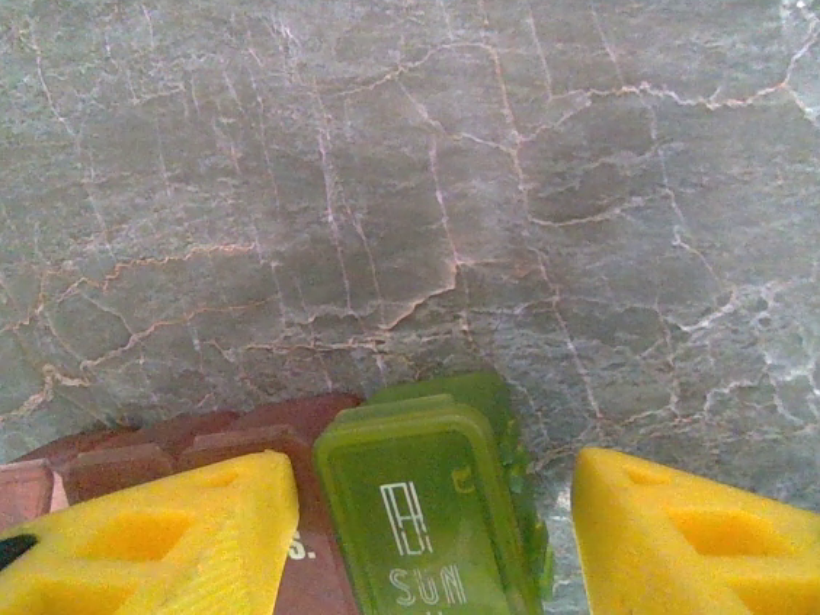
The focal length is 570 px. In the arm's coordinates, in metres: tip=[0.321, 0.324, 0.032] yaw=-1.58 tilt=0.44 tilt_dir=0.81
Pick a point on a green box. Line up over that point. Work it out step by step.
Green box: at (417, 529)
Spot straight below the gripper: (432, 475)
Offset right in the picture ≈ 0.001 m
Offset up in the picture ≈ -0.003 m
Picture right, in the arm's axes = (cos(yaw), sin(yaw)) = (cos(-1.58), sin(-1.58)) = (-0.009, -1.000)
Picture up, in the arm's axes = (-sin(yaw), cos(yaw)) = (1.000, -0.009)
Move = offset right · picture right + offset up · picture up = 0.001 · (-0.009, -1.000) + (-0.003) · (1.000, -0.009) = (-0.003, -0.001) m
New position = tip + move = (0.321, 0.324) + (-0.003, -0.001) = (0.318, 0.323) m
Length of the move = √((-0.003)² + (-0.001)²) = 0.003 m
Lined up before the move (within 0.02 m)? 0.003 < 0.02, so yes
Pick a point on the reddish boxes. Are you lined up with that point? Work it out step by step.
Reddish boxes: at (179, 448)
Spot straight below the gripper: (432, 475)
Offset right in the picture ≈ -0.045 m
Offset up in the picture ≈ 0.001 m
Picture right, in the arm's axes = (cos(yaw), sin(yaw)) = (cos(-1.58), sin(-1.58)) = (-0.009, -1.000)
Picture up, in the arm's axes = (-sin(yaw), cos(yaw)) = (1.000, -0.009)
Move = offset right · picture right + offset up · picture up = -0.045 · (-0.009, -1.000) + 0.001 · (1.000, -0.009) = (0.001, 0.045) m
New position = tip + move = (0.321, 0.324) + (0.001, 0.045) = (0.322, 0.369) m
Length of the move = √(0.001² + 0.045²) = 0.045 m
Lined up (within 0.02 m)? 0.045 ≥ 0.02, so no
